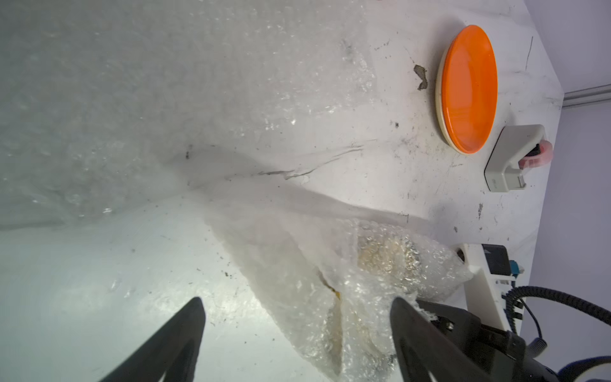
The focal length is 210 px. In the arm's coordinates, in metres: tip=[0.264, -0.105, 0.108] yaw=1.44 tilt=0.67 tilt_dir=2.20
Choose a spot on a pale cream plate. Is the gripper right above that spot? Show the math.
Pale cream plate: at (438, 99)
Where the gripper would land: (248, 252)
Offset right in the image ≈ 0.233 m
Offset up in the image ≈ 0.148 m
Image right, in the arm's axes = (cos(yaw), sin(yaw)) = (cos(1.44), sin(1.44)) = (0.130, 0.991)
Image up, in the arm's axes = (-sin(yaw), cos(yaw)) = (-0.991, 0.130)
Move = offset right * image right + offset up * image up = 0.233 * (0.130, 0.991) + 0.148 * (-0.991, 0.130) = (-0.116, 0.250) m
New position = tip + move = (0.264, -0.105) + (-0.116, 0.250) = (0.148, 0.145) m
Length of the move = sqrt((-0.116)^2 + 0.250^2) = 0.276 m
Lined up (within 0.02 m)? 0.276 >= 0.02, so no
